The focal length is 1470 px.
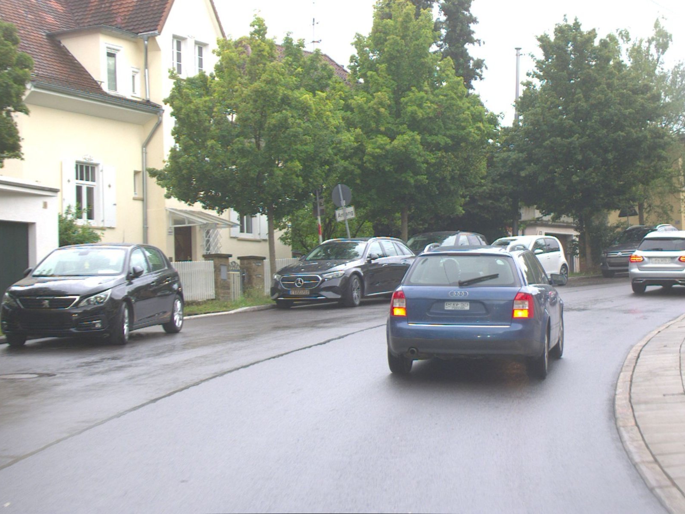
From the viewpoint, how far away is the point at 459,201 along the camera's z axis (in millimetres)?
41975

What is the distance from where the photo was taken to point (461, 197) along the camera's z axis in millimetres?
41861

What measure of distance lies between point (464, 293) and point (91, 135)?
80.7 ft

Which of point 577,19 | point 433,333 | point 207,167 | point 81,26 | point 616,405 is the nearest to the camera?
point 616,405

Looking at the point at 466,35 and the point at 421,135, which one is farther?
the point at 466,35

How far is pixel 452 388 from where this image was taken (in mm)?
15038

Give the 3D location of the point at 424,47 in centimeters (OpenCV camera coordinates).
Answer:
(227, -579, 4076)

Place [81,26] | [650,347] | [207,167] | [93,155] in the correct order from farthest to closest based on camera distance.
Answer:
[81,26]
[93,155]
[207,167]
[650,347]

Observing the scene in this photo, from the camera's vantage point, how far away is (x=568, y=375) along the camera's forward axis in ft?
53.8

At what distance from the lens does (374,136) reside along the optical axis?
3892 cm

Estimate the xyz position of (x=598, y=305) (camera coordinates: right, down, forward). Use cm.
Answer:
(522, 98, 3005)

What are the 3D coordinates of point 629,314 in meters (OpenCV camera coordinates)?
(5.38, 1.07, 27.52)

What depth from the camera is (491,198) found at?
49.3 m

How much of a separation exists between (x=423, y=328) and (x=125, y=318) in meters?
6.72

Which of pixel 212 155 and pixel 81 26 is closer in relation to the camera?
pixel 212 155

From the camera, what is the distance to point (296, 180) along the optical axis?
3355 centimetres

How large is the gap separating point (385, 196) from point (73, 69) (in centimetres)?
892

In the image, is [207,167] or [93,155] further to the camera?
[93,155]

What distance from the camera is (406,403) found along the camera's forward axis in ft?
44.0

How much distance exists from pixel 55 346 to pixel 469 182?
2243 cm

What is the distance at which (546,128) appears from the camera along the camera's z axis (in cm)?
4910

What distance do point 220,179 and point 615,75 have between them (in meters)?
20.5

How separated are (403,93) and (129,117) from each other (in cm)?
748
